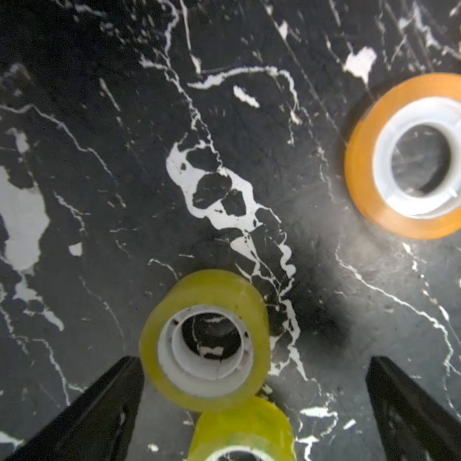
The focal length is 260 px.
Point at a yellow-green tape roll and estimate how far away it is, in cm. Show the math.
Pixel: (206, 385)
Edges: (139, 346), (269, 335)
Size in the image = √((269 − 139)² + (346 − 335)²) = 130 px
Real size ≈ 4.8 cm
Depth = focal length × real size / size in the image = 260 × 4.8 / 130 = 9.6 cm
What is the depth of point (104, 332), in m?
0.114
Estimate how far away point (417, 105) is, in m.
0.089
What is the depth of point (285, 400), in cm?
11.8
